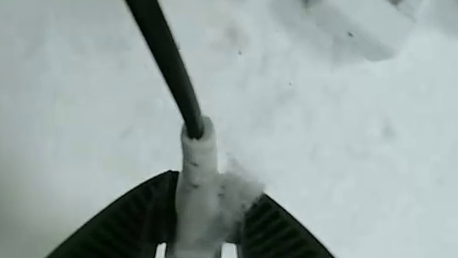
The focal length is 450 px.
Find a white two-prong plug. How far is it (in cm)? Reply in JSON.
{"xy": [195, 157], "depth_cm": 11.4}
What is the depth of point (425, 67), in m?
0.251
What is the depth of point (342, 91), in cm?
24.8
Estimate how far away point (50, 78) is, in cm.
23.0
